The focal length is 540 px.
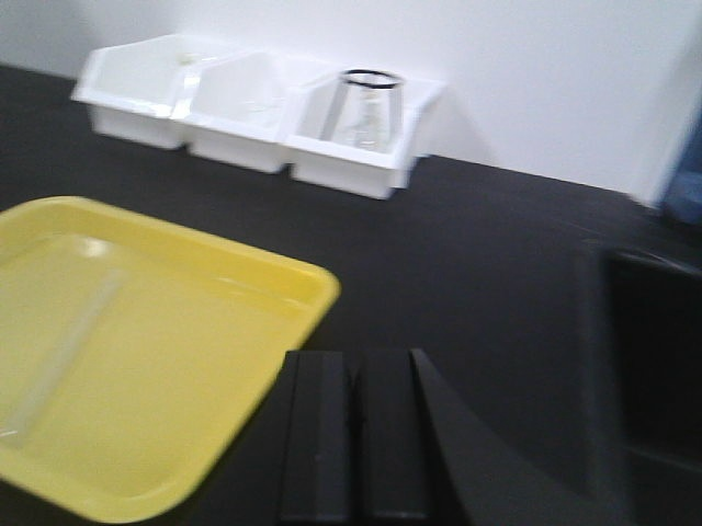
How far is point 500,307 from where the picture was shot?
0.513 m

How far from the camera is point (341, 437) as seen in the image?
0.089m

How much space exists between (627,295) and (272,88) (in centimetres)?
60.0

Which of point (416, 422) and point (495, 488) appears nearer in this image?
point (495, 488)

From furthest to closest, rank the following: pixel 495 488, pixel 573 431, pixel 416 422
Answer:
1. pixel 573 431
2. pixel 416 422
3. pixel 495 488

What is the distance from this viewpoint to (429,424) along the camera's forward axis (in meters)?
0.093

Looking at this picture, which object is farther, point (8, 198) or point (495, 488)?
point (8, 198)

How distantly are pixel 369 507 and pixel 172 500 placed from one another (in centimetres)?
24.7

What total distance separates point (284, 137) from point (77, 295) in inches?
12.47

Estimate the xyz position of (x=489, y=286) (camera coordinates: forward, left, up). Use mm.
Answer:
(542, -138, -41)

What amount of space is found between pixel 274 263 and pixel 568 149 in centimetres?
51.6

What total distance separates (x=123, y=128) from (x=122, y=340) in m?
0.450

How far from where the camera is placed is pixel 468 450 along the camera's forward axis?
3.27 inches

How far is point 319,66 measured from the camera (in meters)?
0.850

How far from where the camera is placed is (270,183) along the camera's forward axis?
0.704 m

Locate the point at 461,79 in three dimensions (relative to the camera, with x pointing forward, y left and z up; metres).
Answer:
(0.796, -0.160, 0.243)

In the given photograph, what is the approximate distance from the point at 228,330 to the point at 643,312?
45.8 centimetres

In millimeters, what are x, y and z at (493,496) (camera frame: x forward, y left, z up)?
(70, -18, -32)

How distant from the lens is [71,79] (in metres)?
1.011

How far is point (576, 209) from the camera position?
28.45 inches

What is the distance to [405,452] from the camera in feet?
0.299

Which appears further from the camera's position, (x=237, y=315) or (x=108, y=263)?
(x=108, y=263)

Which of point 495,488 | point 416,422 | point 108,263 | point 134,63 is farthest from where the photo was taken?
point 134,63
